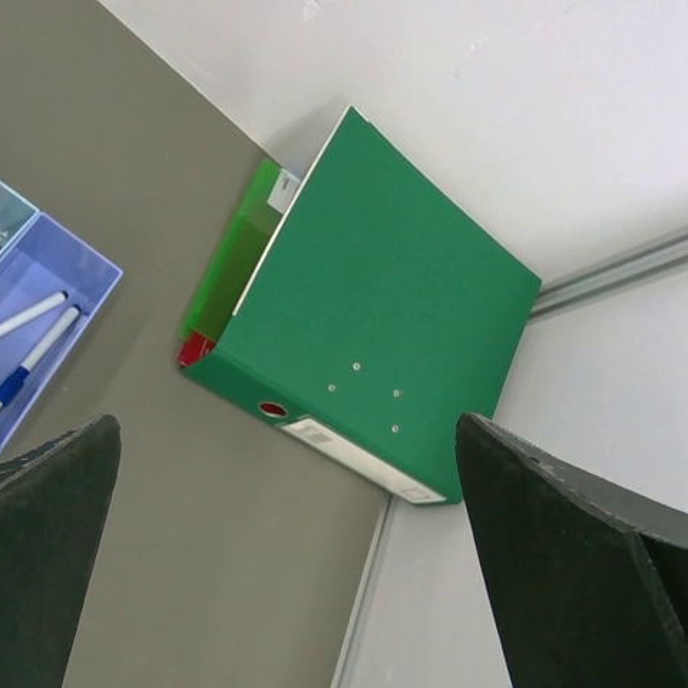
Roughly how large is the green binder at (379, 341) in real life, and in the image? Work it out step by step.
Actual size ≈ 29.9 cm
Opposite edges: (314, 446), (462, 210)
Apparent size = √((462 - 314)² + (446 - 210)²) = 279 px
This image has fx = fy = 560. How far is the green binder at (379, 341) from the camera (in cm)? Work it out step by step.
Depth = focal length × actual size / apparent size = 560 × 29.9 / 279 = 60.0 cm
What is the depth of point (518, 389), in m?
0.646
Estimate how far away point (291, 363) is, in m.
0.500
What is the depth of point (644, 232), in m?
0.585
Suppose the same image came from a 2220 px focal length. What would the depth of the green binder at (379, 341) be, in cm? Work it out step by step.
Depth = focal length × actual size / apparent size = 2220 × 29.9 / 279 = 237.9 cm
